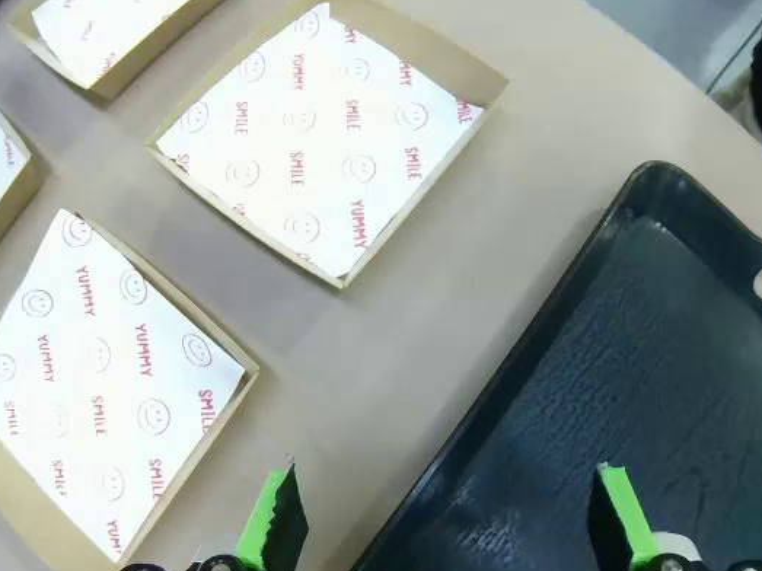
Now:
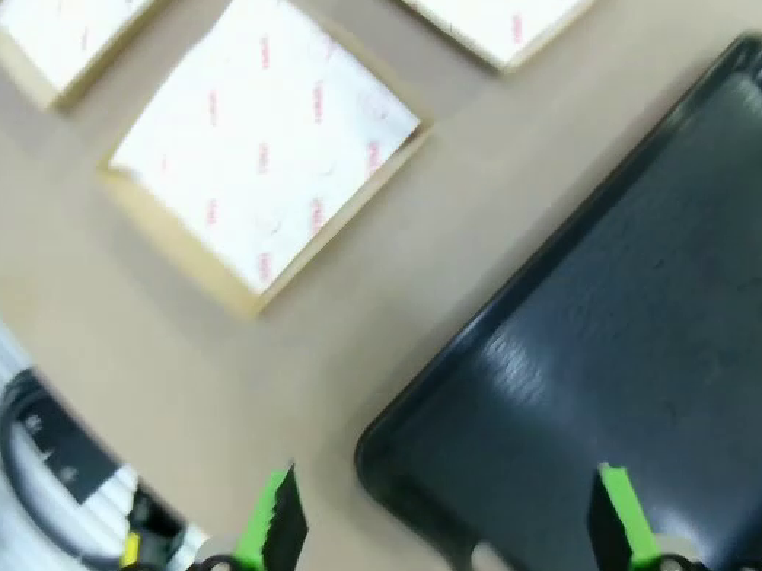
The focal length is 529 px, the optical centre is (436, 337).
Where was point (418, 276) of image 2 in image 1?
hidden
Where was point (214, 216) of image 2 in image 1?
[62, 480]
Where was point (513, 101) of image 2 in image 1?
[361, 319]
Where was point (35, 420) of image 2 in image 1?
out of view
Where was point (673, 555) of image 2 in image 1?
on the gripper
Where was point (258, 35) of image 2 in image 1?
[72, 278]
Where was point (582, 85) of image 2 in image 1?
[443, 282]
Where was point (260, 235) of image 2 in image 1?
[106, 500]
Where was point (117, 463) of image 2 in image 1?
out of view
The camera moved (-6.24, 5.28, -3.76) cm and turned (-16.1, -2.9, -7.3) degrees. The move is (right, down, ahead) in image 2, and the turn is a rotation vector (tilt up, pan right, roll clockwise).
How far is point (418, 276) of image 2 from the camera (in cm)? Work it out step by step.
In image 1: hidden, so can't triangulate
Depth ~ 29.1 cm
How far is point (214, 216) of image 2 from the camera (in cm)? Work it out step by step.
In image 1: (62, 480)
Lens distortion: too large to triangulate
Depth ~ 27.7 cm
